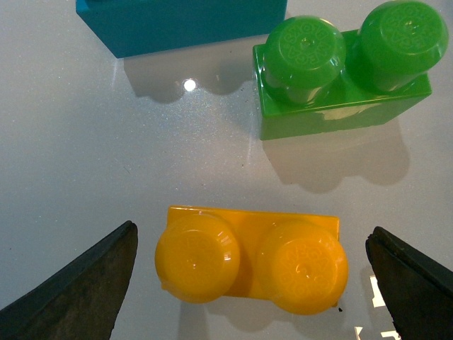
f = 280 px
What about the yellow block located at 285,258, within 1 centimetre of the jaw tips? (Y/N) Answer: N
